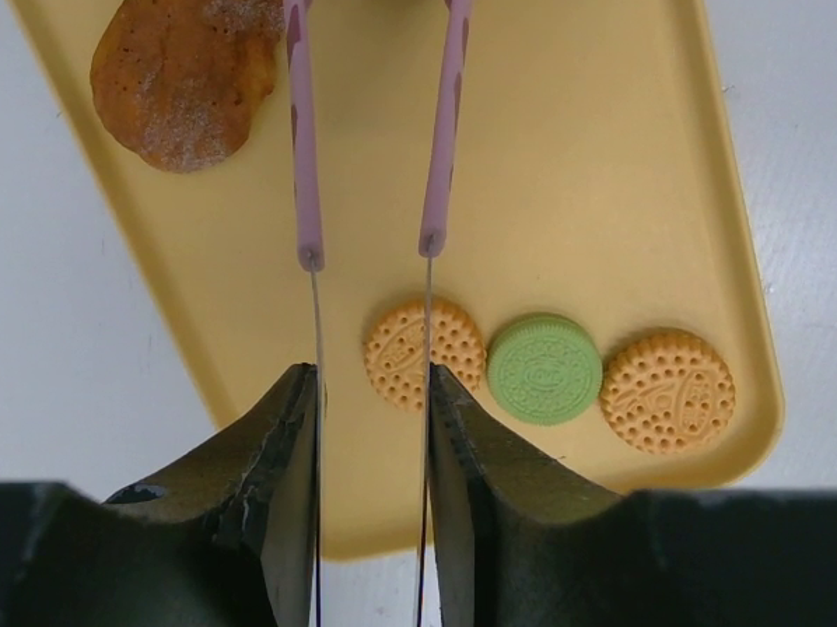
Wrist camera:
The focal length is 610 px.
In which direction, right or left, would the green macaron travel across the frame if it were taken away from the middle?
right
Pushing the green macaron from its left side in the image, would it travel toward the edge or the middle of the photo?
the edge
